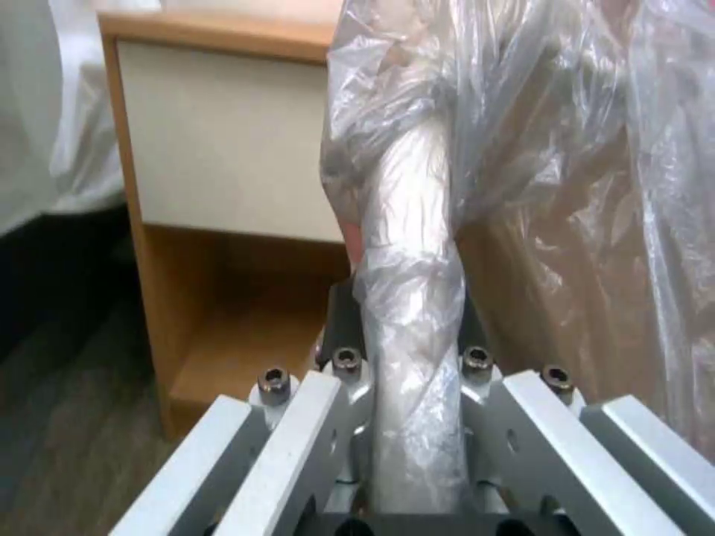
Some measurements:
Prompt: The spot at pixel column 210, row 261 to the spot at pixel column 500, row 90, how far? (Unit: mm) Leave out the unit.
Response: 617

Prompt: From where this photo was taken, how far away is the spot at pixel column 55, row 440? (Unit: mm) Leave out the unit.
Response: 510

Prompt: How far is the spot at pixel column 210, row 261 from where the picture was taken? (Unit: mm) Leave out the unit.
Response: 656

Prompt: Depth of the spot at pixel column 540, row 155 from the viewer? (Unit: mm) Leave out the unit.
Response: 144

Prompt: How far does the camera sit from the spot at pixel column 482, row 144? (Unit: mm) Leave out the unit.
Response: 130

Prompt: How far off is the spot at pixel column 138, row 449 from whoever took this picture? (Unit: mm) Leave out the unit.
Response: 522

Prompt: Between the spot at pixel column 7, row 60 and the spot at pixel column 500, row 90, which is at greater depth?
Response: spot at pixel column 7, row 60

